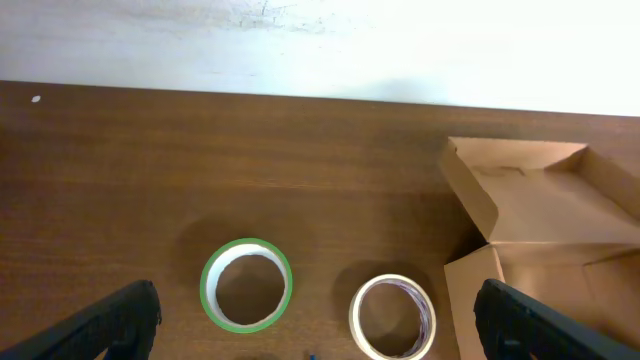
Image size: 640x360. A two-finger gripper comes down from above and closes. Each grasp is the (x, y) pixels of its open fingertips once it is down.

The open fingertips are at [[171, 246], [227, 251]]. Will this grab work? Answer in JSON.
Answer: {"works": false, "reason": "finger_hits_object"}

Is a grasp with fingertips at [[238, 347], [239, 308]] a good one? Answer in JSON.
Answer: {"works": true}

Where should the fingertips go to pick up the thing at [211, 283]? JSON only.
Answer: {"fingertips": [[267, 273], [291, 254]]}

